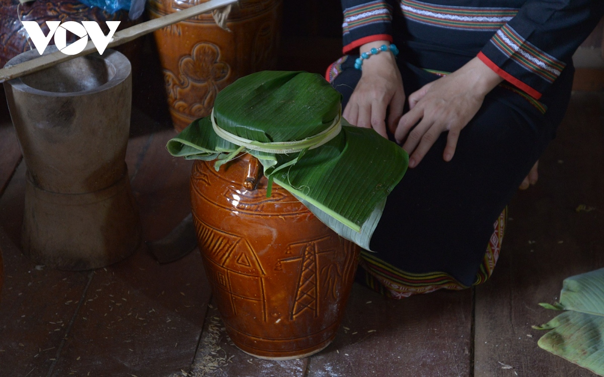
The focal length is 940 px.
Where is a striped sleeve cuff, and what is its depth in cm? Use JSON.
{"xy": [520, 62], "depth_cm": 132.4}
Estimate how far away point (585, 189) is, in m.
1.719
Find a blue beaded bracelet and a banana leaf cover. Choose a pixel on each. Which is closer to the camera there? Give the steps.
Blue beaded bracelet: at (374, 52), depth ≈ 140.3 cm
Banana leaf cover: at (302, 147), depth ≈ 113.0 cm
Comparison: 113.0 < 140.3
Answer: banana leaf cover
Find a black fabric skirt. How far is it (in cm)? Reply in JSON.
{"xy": [465, 182], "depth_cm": 132.0}
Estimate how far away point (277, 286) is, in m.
1.227
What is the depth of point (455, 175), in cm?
131.7
